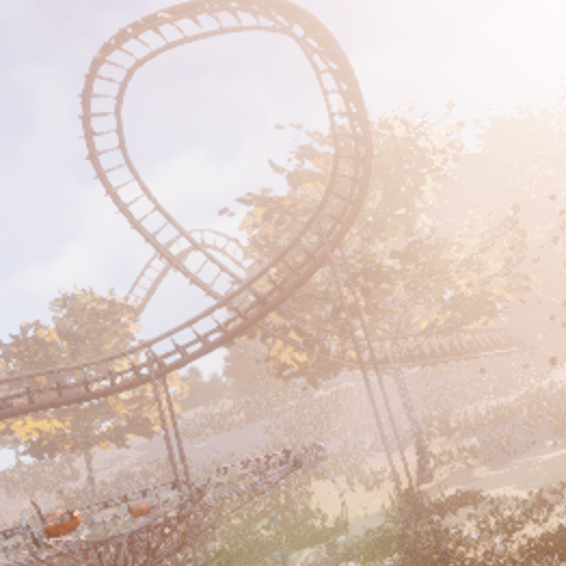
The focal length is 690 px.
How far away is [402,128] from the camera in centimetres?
4230

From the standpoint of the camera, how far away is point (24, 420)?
4389 cm

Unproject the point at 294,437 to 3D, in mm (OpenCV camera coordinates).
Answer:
(1424, 12825, 57409)

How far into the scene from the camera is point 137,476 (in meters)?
64.1

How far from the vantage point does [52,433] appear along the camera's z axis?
144ft

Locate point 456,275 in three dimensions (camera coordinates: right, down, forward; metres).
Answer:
(9.93, -0.38, 37.71)

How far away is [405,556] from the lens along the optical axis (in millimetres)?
19331

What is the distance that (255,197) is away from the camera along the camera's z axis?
35.1 m

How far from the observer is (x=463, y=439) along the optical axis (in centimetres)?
4260

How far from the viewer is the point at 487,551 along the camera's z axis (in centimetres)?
1739

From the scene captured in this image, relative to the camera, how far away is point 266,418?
77.1m

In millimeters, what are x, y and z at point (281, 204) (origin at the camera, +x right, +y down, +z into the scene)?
(299, -4072, 37418)
